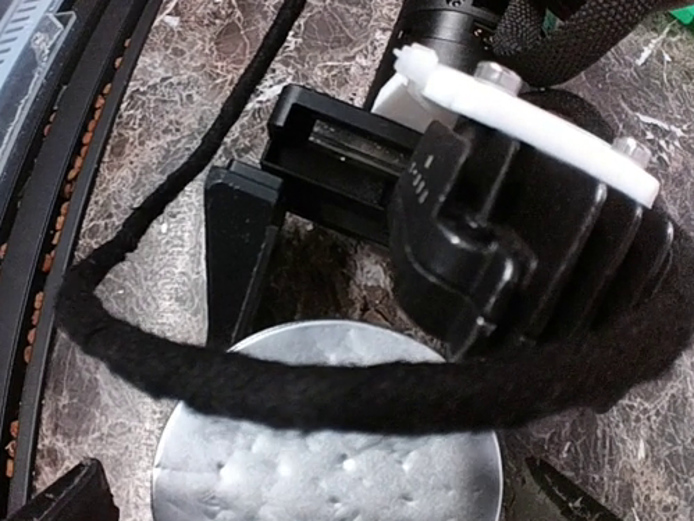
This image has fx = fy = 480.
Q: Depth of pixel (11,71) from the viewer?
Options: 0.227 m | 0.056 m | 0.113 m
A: 0.227 m
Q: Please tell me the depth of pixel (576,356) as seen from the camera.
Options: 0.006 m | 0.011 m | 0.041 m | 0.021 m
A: 0.041 m
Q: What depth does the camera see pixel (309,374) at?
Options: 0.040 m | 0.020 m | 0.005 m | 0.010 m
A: 0.040 m
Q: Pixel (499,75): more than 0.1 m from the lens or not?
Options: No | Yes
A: No
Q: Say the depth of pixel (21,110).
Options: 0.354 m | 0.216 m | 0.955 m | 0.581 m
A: 0.216 m
